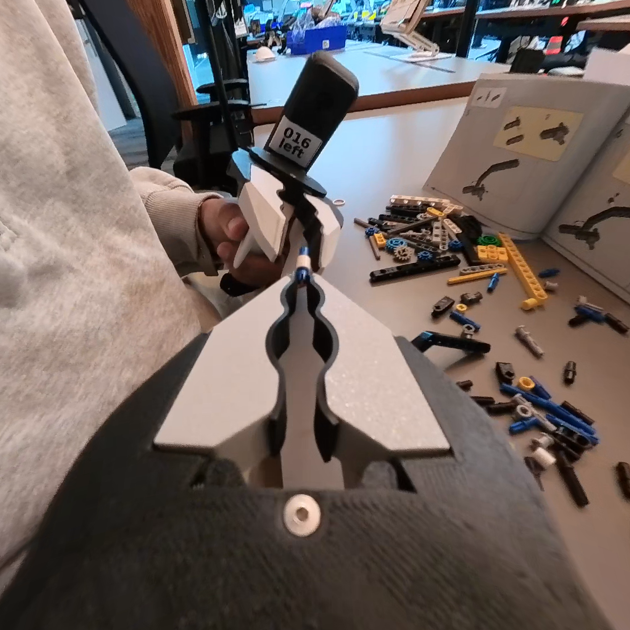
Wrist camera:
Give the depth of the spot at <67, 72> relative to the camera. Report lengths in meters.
0.187 meters.
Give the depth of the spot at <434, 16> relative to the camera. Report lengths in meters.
3.221 meters.
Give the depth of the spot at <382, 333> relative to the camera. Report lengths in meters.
0.098 meters.
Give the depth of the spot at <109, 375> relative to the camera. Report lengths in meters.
0.178 meters.
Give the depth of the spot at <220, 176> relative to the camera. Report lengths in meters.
1.060 meters.
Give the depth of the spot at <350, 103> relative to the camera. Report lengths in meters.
0.232 meters.
